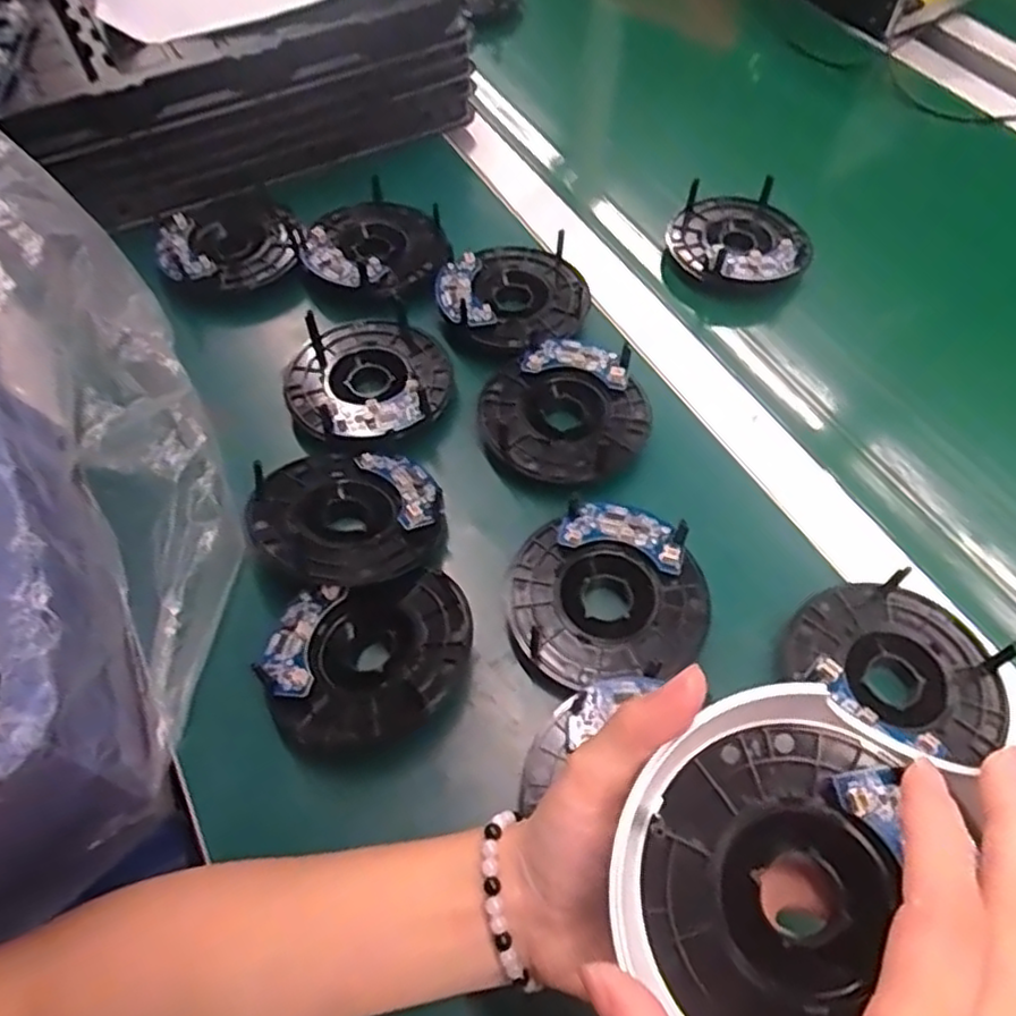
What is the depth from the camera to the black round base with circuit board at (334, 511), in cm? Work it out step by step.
Edges: (245, 520), (446, 520)
Real size across the line of sight ≈ 10.7 cm
Size in the image = 446 − 245 = 201 px
Focal length ≈ 740 px
Depth = focal length × real size / size in the image = 740 × 10.7 / 201 = 39.4 cm
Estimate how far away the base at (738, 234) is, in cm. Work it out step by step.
Edges: (664, 241), (810, 242)
Real size across the line of sight ≈ 10.8 cm
Size in the image = √((810 − 664)² + (242 − 241)²) = 146 px
Depth = focal length × real size / size in the image = 740 × 10.8 / 146 = 54.7 cm
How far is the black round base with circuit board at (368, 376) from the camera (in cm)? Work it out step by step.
Edges: (282, 376), (454, 376)
Real size across the line of sight ≈ 10.5 cm
Size in the image = 454 − 282 = 172 px
Depth = focal length × real size / size in the image = 740 × 10.5 / 172 = 45.2 cm
